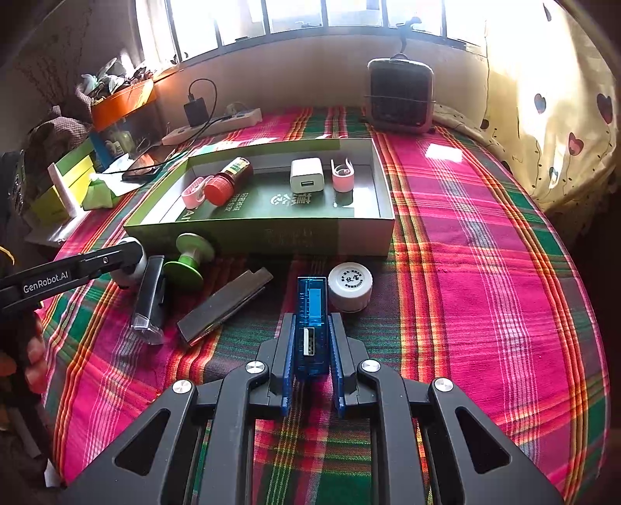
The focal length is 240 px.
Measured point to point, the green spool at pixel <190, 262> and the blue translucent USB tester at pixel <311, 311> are 10.1 cm apart.
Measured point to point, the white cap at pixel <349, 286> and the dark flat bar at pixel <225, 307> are 7.9 cm apart.
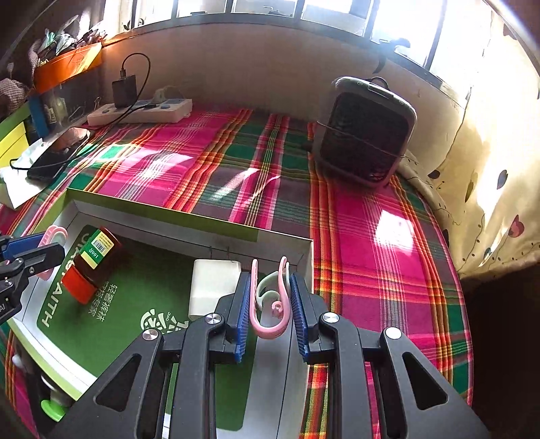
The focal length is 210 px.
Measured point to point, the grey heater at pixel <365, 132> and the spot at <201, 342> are 24.9 cm apart.
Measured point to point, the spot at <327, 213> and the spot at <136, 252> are 18.7 cm apart.
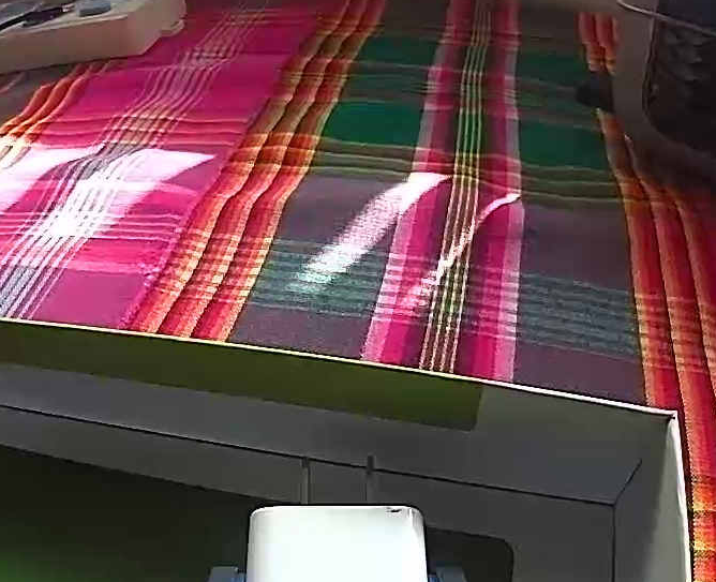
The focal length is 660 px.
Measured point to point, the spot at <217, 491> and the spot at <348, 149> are 14.7 cm apart.
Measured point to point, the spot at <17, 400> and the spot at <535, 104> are 23.3 cm apart.
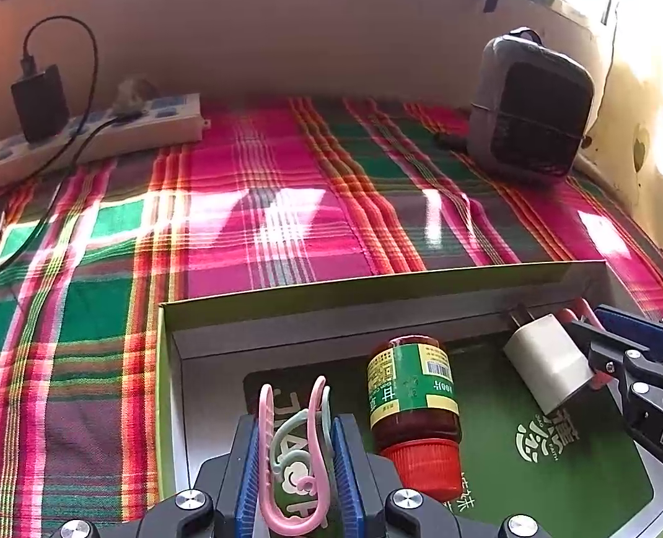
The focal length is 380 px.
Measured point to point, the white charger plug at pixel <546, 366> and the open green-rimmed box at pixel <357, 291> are 9.1 cm apart.
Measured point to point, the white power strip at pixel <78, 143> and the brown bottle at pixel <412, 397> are 32.2 cm apart.
